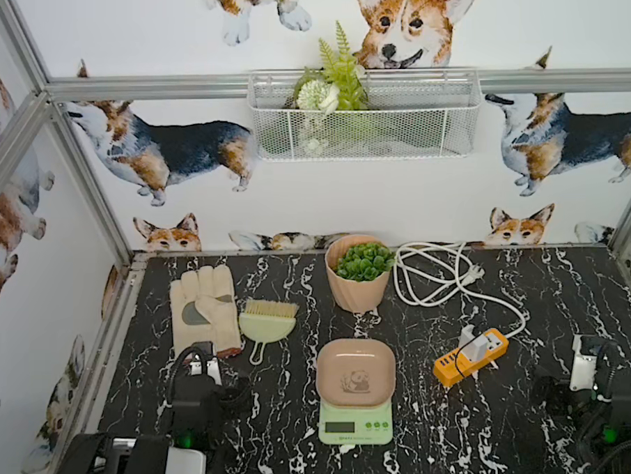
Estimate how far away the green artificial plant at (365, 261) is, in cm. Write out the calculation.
Edges: (340, 274), (390, 248)
Actual size: about 11.4 cm
Size in the image = sqrt((390 - 340)^2 + (274 - 248)^2) = 56 px
Focal length: about 520 px
Depth = focal length * actual size / size in the image = 520 * 11.4 / 56 = 105.9 cm
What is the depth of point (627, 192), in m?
1.167
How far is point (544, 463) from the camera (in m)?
0.912
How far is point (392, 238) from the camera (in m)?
1.262
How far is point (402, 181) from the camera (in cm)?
114.3
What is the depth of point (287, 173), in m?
1.124
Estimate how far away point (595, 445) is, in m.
0.739
